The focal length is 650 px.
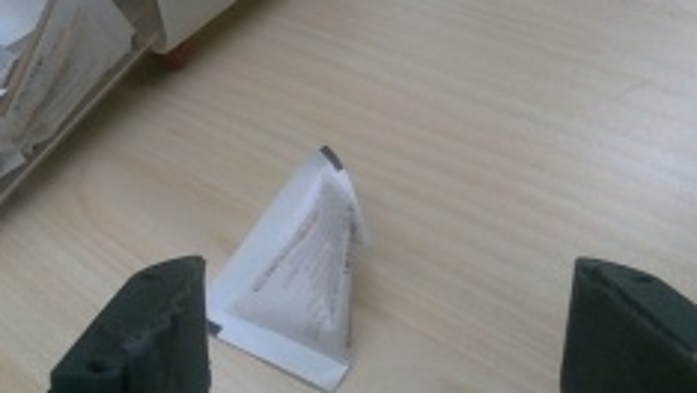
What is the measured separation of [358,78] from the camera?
0.27 m

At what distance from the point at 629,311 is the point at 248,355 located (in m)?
0.12

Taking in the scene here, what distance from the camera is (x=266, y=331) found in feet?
0.60

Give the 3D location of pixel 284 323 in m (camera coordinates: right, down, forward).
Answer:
(-0.018, 0.036, 0.180)

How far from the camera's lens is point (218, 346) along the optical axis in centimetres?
18.0

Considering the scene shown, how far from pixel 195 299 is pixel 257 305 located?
9.6 centimetres

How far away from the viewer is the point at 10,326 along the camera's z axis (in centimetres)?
18.7

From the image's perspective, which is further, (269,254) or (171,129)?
(171,129)

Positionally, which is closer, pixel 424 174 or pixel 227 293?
pixel 227 293

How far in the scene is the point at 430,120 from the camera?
251 mm

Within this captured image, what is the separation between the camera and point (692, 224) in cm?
20.9

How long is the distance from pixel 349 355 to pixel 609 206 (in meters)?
0.10

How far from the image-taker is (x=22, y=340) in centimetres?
18.4

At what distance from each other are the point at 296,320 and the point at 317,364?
0.01 meters

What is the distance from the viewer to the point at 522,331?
0.596 feet

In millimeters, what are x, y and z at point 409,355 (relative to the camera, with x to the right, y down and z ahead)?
(17, 44, 177)

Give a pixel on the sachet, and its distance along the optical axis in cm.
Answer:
(299, 269), 18.6 cm

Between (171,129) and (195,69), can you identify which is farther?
(195,69)
